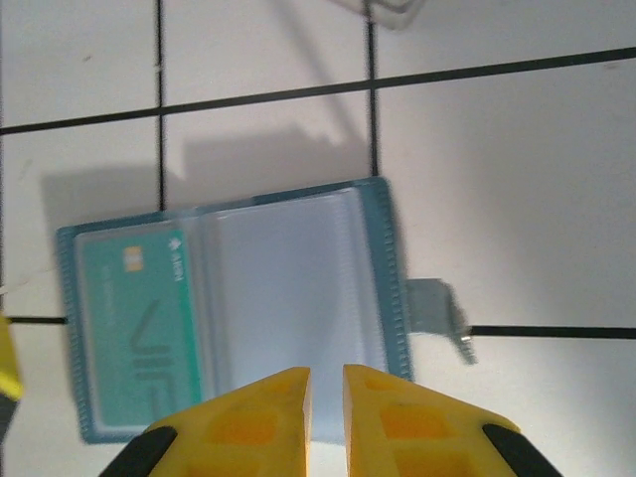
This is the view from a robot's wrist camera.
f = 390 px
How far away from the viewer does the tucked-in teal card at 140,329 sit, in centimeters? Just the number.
17.6
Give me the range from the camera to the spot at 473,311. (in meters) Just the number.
0.151
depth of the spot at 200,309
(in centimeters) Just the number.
17.2
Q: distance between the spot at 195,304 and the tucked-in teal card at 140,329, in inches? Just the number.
1.1
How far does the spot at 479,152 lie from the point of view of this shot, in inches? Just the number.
5.9
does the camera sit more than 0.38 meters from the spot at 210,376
no
